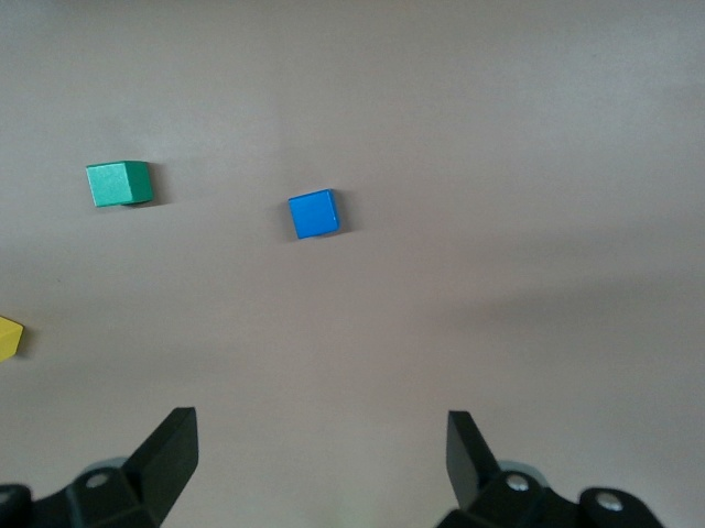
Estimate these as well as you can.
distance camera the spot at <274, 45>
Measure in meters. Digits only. 0.511
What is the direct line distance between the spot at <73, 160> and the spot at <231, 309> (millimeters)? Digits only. 281
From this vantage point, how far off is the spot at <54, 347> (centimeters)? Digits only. 60.2
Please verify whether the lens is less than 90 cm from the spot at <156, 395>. yes
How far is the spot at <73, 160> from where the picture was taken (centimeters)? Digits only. 54.7
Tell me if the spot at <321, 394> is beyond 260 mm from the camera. yes
